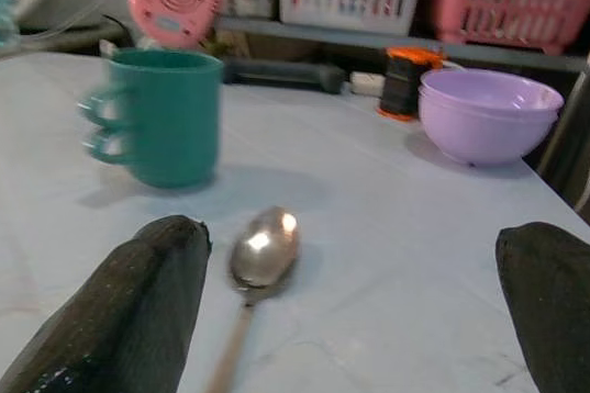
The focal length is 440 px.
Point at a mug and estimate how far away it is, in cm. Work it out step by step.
Pixel: (179, 146)
Opposite edges: (82, 114), (219, 121)
Span in pixels = √((219 − 82)² + (121 − 114)²) = 137 px
Actual span ≈ 9.1 cm
Depth = focal length × actual span ÷ span in pixels = 440 × 9.1 ÷ 137 = 29.2 cm
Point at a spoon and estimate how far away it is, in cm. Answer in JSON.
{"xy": [267, 248], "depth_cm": 24.8}
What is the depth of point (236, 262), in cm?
24.6
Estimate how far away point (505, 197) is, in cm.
40.0
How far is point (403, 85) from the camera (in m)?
0.56
